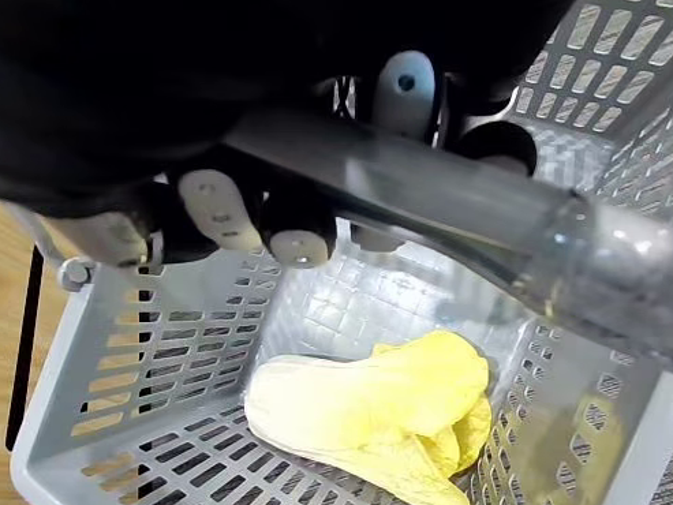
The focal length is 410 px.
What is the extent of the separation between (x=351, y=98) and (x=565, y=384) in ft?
0.60

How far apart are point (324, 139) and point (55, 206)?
4.8 centimetres

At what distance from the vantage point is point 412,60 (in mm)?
67

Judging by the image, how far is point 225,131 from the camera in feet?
0.22

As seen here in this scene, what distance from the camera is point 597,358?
0.17m

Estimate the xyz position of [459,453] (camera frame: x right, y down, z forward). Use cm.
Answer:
(8.9, 14.6, 30.4)

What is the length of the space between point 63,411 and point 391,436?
0.704ft

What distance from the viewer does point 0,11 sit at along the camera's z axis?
1.61 inches

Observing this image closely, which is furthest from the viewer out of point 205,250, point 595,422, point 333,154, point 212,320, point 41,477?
point 212,320

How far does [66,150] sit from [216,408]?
12.65 inches

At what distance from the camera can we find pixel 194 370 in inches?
12.03

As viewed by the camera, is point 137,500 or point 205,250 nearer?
point 205,250

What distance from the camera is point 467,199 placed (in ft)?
0.22

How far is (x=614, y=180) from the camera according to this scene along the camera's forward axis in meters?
0.28

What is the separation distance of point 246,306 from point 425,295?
14.9 cm

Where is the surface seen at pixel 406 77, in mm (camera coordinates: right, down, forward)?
(11, -29, 70)

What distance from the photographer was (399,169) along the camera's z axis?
69 millimetres

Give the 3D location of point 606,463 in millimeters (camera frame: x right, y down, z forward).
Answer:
(83, 65, 132)

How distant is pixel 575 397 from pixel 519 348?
125mm

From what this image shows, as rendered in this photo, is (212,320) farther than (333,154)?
Yes

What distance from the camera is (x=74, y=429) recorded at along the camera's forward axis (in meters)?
0.23

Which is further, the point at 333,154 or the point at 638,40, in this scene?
the point at 638,40

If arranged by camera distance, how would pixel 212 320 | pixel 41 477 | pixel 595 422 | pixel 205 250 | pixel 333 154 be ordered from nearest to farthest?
pixel 333 154
pixel 205 250
pixel 595 422
pixel 41 477
pixel 212 320
